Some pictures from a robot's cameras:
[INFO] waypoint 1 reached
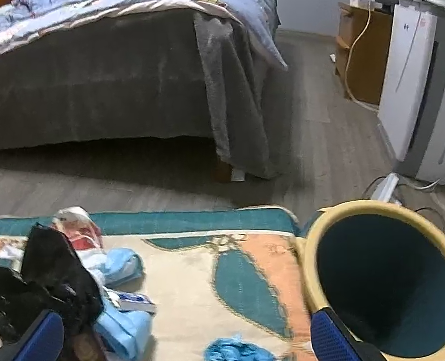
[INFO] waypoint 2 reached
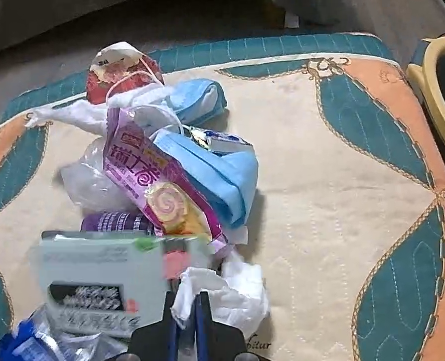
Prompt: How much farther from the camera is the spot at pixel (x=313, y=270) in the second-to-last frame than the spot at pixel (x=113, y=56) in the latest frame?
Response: 1.7 inches

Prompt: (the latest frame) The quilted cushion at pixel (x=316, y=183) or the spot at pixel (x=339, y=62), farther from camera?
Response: The spot at pixel (x=339, y=62)

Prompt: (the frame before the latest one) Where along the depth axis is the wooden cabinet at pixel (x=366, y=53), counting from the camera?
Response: Approx. 51.1 inches

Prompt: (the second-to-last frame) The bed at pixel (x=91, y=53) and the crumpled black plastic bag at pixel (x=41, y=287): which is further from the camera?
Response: The bed

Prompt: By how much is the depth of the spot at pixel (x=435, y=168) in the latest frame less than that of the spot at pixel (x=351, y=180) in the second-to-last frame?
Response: 27.3 inches

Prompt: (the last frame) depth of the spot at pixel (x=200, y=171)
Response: Approx. 7.5 inches

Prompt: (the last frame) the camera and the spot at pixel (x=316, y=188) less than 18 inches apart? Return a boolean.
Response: True

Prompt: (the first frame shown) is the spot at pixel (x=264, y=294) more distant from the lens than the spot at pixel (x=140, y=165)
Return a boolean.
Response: False

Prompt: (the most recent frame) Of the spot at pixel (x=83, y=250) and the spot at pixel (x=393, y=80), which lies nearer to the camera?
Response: The spot at pixel (x=83, y=250)

